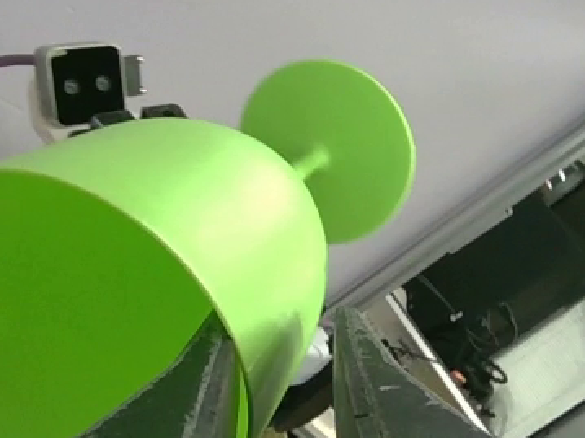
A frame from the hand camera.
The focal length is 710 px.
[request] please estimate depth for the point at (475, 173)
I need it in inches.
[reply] It's about 35.1 inches away.
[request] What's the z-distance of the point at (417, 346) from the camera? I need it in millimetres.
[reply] The point at (417, 346) sits about 1102 millimetres away.
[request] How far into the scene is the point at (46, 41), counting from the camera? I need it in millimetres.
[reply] 729 millimetres from the camera.
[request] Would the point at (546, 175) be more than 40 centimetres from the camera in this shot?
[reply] Yes
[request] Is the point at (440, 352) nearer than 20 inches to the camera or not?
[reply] No
